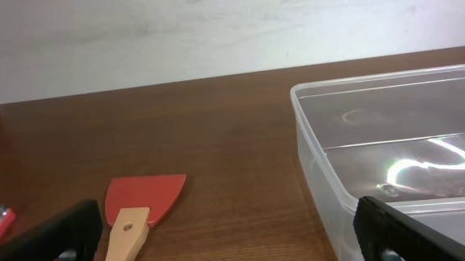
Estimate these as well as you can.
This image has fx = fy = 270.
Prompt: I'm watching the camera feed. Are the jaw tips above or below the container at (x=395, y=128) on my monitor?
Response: below

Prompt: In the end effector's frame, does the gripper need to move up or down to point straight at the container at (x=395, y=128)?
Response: down

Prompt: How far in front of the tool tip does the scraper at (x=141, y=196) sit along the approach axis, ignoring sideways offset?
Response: 16.9cm

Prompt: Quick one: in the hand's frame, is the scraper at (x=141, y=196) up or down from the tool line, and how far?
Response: 14.8cm down

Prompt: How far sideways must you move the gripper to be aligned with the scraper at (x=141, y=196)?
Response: 10.3cm left

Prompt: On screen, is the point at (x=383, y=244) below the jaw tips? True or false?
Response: true

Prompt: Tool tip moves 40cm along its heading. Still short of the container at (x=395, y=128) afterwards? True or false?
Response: false

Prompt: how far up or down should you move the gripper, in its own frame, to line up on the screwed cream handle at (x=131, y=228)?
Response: 15.4cm down

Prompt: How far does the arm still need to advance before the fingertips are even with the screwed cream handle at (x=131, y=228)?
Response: 12.7cm

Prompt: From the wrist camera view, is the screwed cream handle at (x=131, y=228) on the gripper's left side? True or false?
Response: true

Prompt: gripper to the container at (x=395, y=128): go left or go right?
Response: right

